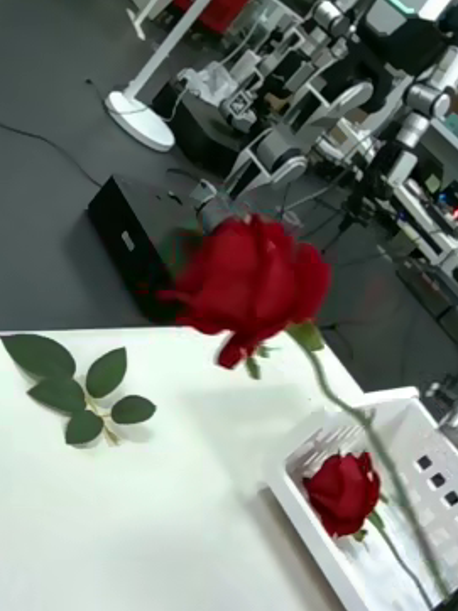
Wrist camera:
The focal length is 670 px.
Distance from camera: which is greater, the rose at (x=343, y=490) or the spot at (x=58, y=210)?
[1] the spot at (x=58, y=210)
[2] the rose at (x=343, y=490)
[1]
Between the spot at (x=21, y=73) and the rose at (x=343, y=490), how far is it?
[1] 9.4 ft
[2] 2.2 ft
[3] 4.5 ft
[1]
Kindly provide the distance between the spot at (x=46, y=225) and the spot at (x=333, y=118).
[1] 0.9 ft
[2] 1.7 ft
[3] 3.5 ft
[3]
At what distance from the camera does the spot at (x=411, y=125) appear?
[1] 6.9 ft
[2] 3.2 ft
[1]
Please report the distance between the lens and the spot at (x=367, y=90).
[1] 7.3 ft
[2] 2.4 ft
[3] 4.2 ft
[1]
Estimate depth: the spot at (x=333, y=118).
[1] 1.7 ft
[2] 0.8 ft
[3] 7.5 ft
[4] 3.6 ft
[3]
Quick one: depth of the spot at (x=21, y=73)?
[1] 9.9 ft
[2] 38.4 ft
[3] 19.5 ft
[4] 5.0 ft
[1]
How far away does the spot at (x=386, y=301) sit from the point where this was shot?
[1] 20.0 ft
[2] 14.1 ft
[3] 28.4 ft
[2]
